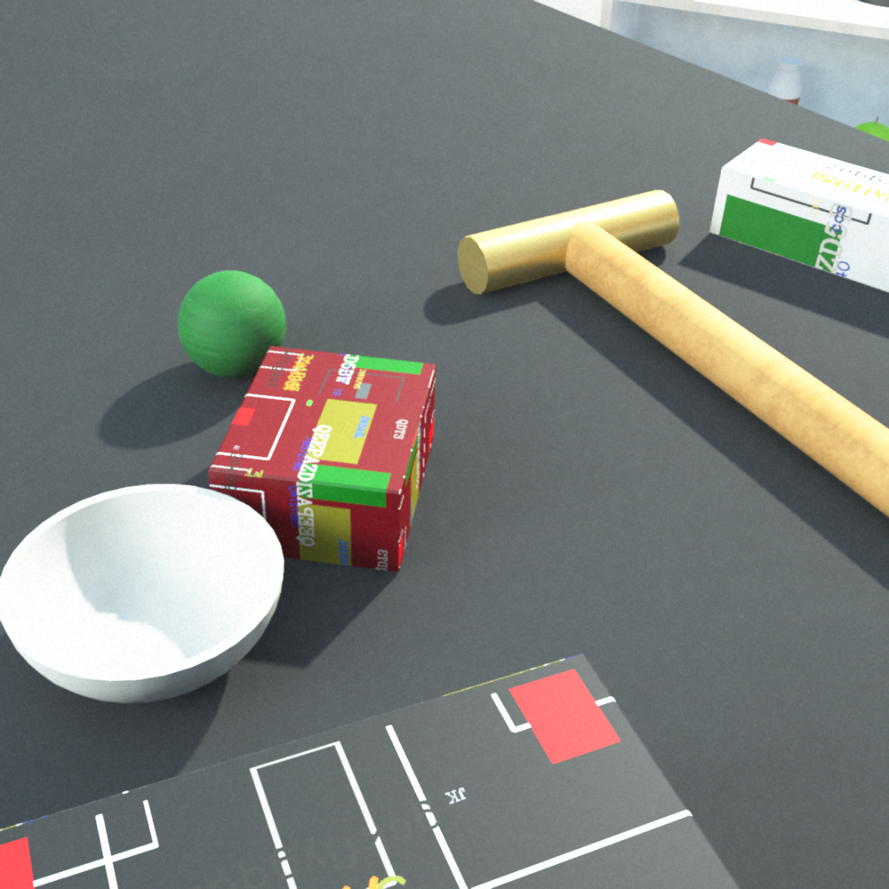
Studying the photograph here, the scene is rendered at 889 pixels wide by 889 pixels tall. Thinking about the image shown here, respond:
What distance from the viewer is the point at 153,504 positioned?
0.368 m

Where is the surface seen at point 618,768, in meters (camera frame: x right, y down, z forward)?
(0.038, 0.070, 0.249)

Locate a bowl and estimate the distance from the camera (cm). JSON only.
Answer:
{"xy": [142, 591], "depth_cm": 36.5}

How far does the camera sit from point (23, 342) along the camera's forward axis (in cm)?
48.4

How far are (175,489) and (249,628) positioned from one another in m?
0.067

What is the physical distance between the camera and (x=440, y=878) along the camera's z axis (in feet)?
0.743

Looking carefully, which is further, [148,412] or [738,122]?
[738,122]

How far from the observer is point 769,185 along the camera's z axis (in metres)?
0.554

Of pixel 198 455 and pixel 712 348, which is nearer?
pixel 198 455

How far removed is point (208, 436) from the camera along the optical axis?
437 millimetres

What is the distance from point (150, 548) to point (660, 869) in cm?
20.4

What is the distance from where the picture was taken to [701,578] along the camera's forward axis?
385 mm

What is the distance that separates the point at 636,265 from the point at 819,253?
0.363 ft

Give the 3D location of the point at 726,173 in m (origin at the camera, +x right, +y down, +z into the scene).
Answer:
(0.139, -0.133, 0.564)

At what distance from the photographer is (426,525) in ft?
1.316

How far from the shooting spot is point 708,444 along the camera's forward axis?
444 mm

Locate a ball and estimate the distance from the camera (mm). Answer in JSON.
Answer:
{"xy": [230, 323], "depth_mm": 440}

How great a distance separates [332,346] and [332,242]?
0.309ft

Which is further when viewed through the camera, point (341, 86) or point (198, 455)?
point (341, 86)
